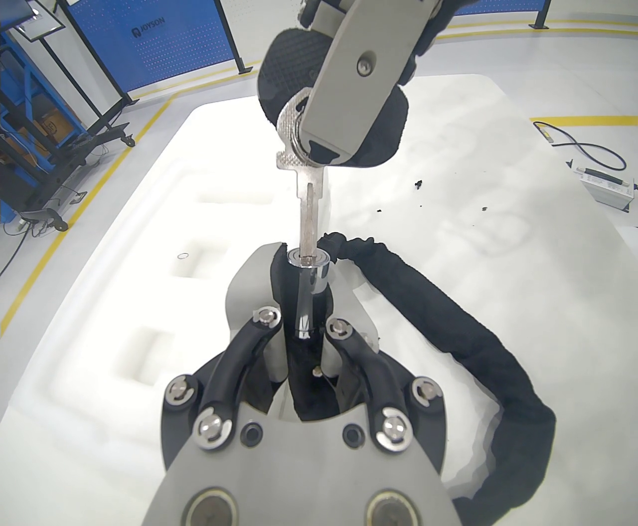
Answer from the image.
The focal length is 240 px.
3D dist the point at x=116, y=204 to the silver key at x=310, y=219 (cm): 195
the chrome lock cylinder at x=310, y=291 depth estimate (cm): 10
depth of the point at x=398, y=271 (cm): 20
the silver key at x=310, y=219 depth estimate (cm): 10
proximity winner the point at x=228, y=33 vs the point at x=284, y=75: point at x=284, y=75
